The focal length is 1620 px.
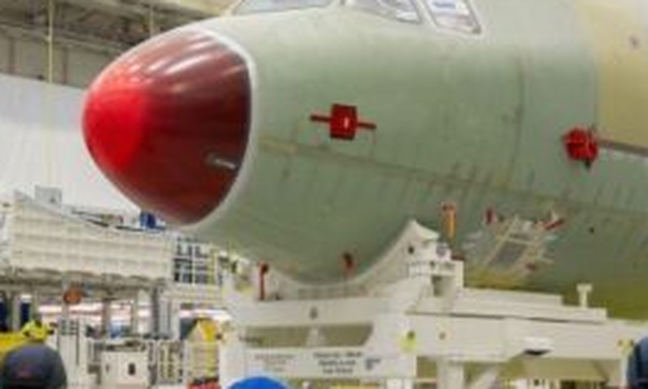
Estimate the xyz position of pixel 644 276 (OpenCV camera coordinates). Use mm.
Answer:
(2997, 776, 15021)

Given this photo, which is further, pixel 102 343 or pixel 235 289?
pixel 102 343

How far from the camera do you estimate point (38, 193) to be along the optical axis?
119 ft

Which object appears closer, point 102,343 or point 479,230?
point 479,230

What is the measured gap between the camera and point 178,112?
1175 centimetres

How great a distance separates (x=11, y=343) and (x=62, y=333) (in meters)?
2.05

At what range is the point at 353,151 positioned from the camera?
40.7ft

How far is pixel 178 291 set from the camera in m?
33.8

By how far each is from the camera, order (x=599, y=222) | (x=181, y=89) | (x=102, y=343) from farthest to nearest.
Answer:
(x=102, y=343), (x=599, y=222), (x=181, y=89)

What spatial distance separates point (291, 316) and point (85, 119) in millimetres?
2447

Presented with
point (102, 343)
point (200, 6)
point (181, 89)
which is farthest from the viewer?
point (200, 6)

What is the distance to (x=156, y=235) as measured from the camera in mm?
32531

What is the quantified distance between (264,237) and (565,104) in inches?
112

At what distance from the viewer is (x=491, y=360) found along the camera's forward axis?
507 inches

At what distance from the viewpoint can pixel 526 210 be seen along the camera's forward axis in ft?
44.4

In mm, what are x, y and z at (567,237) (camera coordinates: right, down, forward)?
(2120, 377, 13987)

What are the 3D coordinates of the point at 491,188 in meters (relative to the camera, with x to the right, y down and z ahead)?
(1.37, -0.05, 13.22)

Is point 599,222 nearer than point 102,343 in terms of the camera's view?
Yes

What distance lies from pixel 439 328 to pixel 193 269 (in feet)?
74.9

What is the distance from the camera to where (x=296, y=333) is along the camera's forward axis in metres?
13.7

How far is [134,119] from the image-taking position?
11.8m

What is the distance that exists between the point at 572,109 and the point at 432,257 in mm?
1936

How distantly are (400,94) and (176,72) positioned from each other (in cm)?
181
